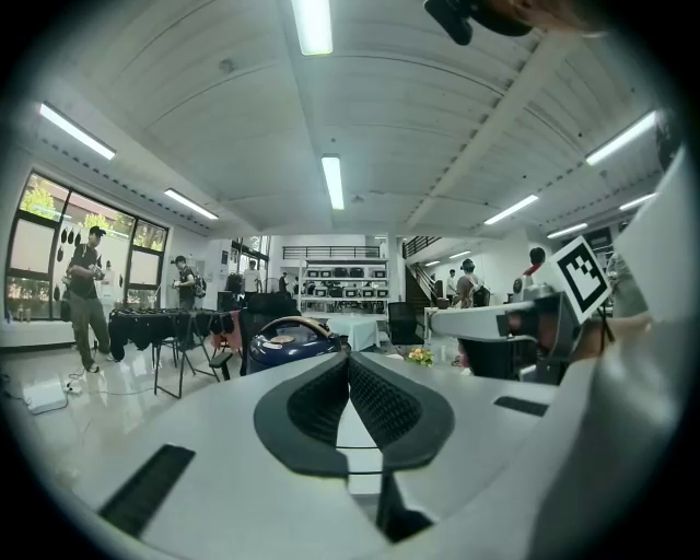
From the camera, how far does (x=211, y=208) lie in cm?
273.3

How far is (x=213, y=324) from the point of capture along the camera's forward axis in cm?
161.2

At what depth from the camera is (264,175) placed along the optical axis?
6.926ft

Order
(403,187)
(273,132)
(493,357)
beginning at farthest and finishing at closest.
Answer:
(403,187)
(273,132)
(493,357)

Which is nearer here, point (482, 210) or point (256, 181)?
point (256, 181)

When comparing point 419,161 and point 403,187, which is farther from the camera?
point 403,187

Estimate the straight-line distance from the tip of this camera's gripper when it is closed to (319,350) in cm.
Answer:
31.6

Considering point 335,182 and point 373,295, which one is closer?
point 335,182

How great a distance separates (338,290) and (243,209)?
2.690 meters

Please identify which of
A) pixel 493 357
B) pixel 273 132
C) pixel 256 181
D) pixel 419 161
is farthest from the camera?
pixel 256 181

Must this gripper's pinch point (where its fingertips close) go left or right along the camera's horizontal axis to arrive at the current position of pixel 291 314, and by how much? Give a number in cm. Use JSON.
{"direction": "left", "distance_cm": 48.0}

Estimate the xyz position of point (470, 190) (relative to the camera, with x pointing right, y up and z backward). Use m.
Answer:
(2.138, 1.469, -2.300)

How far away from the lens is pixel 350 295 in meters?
3.505

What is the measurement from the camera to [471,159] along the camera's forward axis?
149.0cm

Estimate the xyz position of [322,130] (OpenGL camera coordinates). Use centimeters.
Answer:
(-28.2, 158.2, -145.5)

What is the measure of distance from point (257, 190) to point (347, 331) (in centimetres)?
281.4

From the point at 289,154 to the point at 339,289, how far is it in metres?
2.607

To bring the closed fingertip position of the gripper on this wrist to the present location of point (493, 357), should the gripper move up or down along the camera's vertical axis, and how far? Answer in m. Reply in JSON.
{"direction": "down", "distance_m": 0.033}

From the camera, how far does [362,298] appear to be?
343.4 cm

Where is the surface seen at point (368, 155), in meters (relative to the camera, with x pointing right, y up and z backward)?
(0.259, 1.541, -1.853)

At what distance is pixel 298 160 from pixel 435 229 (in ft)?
11.778

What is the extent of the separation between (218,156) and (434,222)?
4424mm

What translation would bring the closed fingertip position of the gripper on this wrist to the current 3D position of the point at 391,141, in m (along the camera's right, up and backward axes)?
(0.497, 1.621, -1.485)

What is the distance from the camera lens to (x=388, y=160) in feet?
6.284

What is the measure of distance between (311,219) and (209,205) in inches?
87.78

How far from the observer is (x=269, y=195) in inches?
104.08

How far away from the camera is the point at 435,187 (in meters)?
2.384
